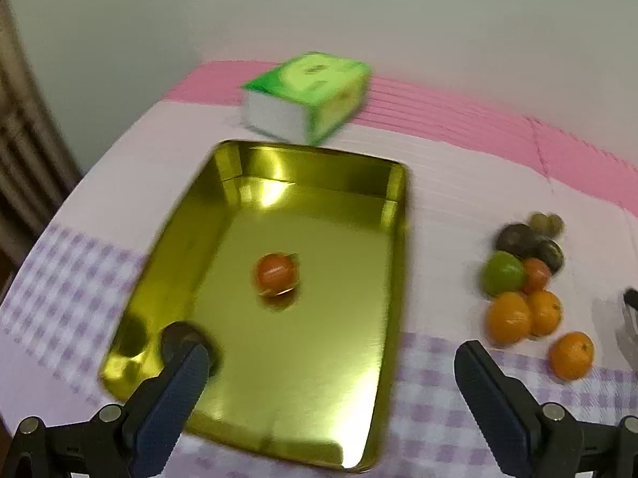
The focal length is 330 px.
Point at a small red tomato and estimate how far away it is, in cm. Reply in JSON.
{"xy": [276, 274], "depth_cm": 23.1}
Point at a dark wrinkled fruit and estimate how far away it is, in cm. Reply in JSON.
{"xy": [515, 238], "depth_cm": 26.3}
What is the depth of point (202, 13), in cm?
42.1
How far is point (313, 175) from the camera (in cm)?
30.2
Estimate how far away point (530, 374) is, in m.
0.217
